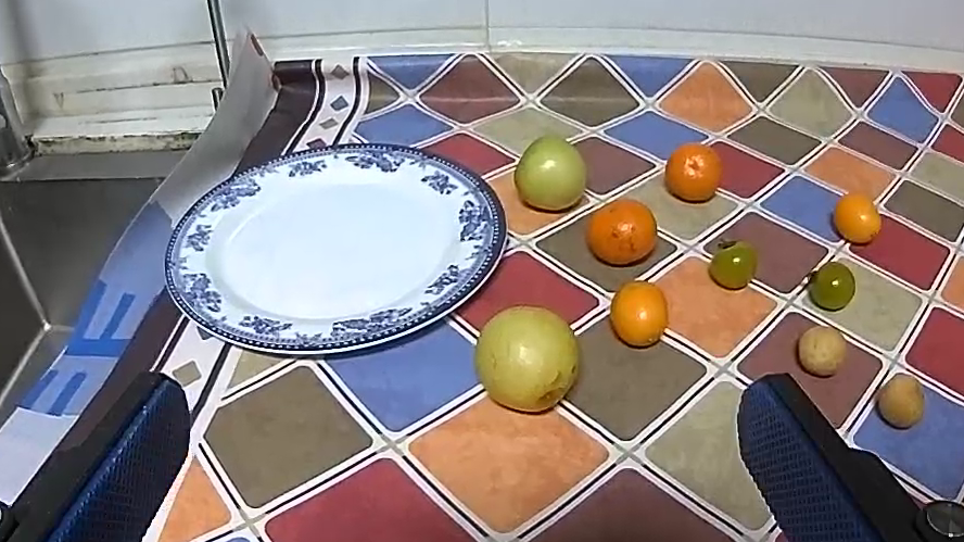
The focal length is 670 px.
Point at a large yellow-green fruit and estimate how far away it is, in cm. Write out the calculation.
Pixel: (528, 350)
Edges: (526, 305), (526, 411)
Size in pixels = 411 - 305 = 106 px
Physical size: about 4.9 cm
Distance from the camera = focal length * physical size / size in pixels = 670 * 4.9 / 106 = 31.0 cm
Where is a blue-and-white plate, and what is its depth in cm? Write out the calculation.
Pixel: (335, 247)
Edges: (166, 272), (505, 228)
Size in pixels = sqrt((505 - 166)^2 + (272 - 228)^2) = 342 px
Physical size: about 21.6 cm
Distance from the camera = focal length * physical size / size in pixels = 670 * 21.6 / 342 = 42.3 cm
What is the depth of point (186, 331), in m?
0.36
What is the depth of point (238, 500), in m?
0.27
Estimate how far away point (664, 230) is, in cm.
43.3
